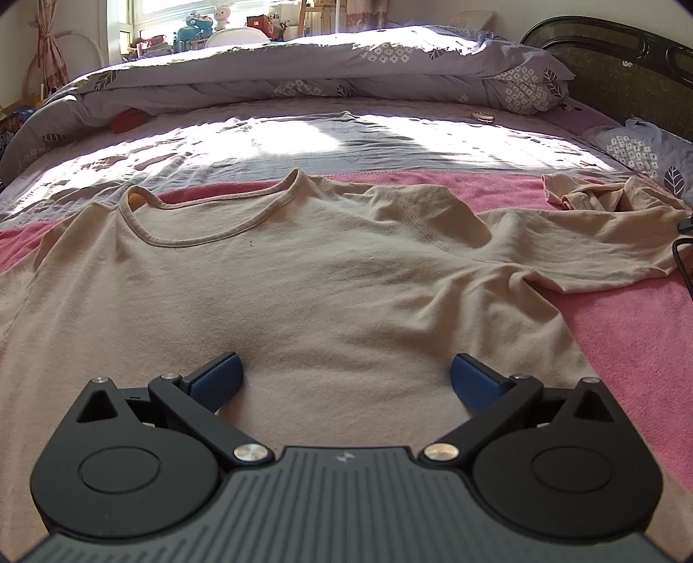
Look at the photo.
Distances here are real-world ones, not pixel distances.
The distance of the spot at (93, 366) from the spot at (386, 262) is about 17.3 cm.
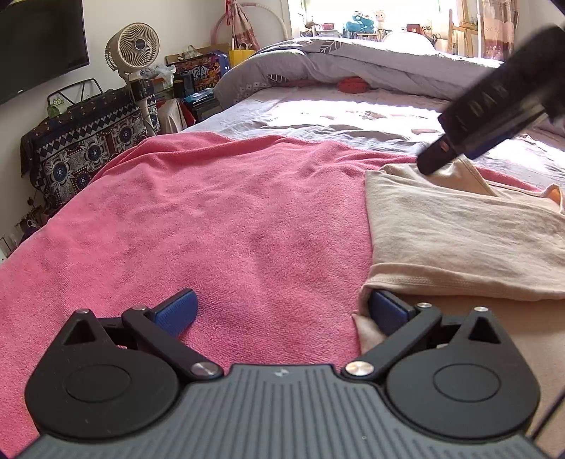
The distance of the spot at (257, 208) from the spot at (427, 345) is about 17.9 cm.
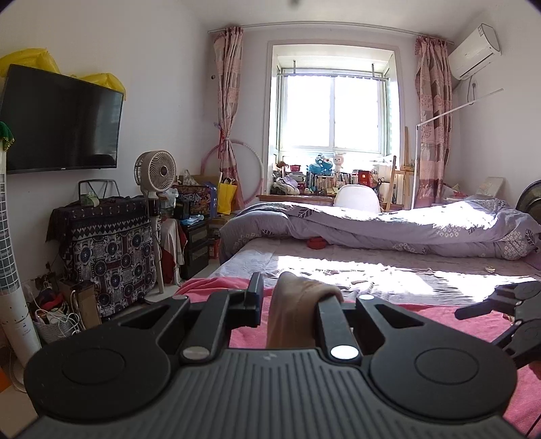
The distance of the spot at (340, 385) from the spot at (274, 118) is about 307.3 cm.
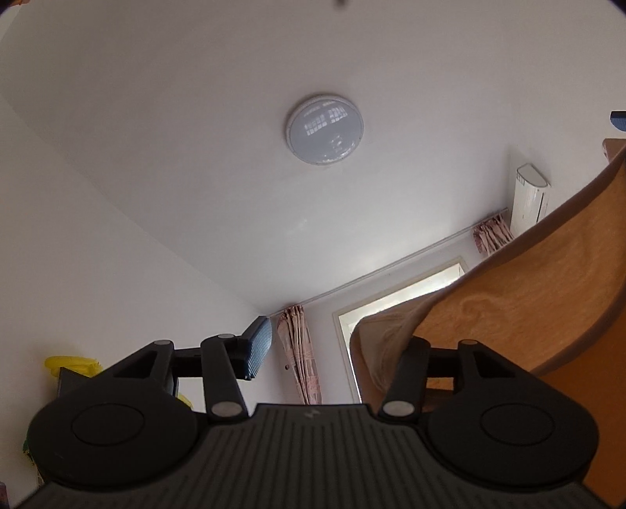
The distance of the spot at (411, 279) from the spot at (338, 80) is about 207.1 cm.
